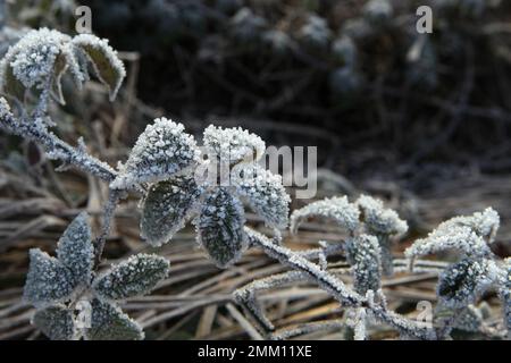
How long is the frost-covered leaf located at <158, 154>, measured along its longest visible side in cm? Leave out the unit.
4
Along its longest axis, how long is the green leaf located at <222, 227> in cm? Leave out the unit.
4
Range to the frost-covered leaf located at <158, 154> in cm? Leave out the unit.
46
